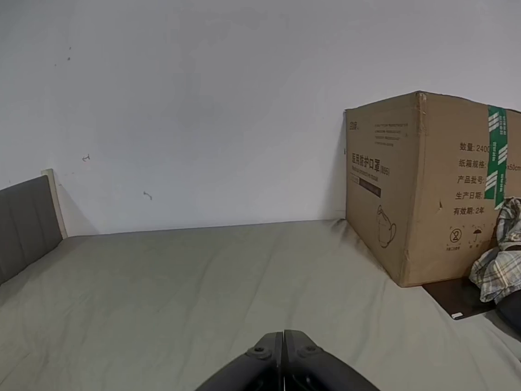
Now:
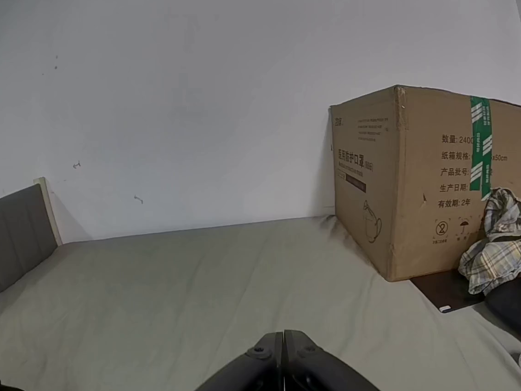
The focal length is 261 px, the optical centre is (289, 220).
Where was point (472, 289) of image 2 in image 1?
[484, 297]
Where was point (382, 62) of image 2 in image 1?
[398, 68]
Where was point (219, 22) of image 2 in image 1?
[237, 21]
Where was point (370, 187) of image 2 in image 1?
[385, 192]
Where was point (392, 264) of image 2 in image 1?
[405, 270]
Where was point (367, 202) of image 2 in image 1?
[381, 207]
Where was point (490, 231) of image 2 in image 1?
[502, 240]
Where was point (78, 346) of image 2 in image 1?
[83, 341]
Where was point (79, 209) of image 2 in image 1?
[87, 202]
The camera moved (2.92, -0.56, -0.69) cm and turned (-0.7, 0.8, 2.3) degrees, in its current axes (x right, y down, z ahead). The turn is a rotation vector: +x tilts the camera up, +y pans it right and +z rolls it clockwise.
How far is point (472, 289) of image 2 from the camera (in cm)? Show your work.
In image 1: (484, 297)
Lens distortion: too large to triangulate
Depth ~ 52.9 cm
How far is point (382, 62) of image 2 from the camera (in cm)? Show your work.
In image 1: (398, 68)
Lens distortion: too large to triangulate
Depth ~ 101.3 cm
